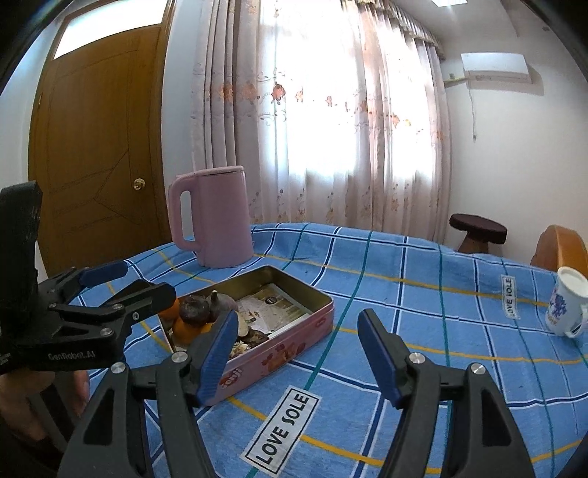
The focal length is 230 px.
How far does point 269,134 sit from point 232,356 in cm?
110.6

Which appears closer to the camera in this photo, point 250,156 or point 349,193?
point 250,156

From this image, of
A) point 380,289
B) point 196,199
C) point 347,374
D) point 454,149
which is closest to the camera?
point 347,374

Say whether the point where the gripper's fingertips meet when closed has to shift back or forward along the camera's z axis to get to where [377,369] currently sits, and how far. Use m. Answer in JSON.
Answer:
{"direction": "back", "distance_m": 0.049}

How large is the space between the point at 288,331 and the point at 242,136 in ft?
3.370

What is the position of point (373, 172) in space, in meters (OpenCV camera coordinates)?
(0.536, -0.555, 1.430)

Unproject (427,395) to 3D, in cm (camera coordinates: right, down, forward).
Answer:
(4.3, 4.6, 5.3)

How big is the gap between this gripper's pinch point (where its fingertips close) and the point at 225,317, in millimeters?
44

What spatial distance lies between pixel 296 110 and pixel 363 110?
1.555ft

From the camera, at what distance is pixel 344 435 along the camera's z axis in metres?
0.149

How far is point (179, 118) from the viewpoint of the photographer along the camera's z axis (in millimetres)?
814

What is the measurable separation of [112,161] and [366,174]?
1.462 meters

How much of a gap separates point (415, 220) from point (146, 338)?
2160 millimetres

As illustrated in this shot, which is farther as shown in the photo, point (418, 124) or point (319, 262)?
point (418, 124)

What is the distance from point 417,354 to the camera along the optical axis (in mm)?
74

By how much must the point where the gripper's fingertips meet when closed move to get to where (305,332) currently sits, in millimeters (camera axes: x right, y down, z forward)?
(10, 54, 118)

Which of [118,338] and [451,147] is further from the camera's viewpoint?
[451,147]

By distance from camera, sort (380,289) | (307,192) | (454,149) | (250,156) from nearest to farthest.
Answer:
(380,289) < (250,156) < (307,192) < (454,149)

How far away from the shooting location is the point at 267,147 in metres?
1.058

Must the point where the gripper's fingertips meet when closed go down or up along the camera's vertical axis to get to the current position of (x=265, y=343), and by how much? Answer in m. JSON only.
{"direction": "down", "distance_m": 0.052}

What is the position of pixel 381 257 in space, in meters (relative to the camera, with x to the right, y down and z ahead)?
(0.167, 0.008, 0.423)

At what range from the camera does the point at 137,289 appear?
14.48 inches

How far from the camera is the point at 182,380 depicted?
0.064 m

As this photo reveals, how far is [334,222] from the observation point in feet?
4.599

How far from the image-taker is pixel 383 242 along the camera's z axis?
43.7 centimetres

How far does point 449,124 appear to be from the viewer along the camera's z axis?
1670 millimetres

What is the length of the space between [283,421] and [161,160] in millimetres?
1166
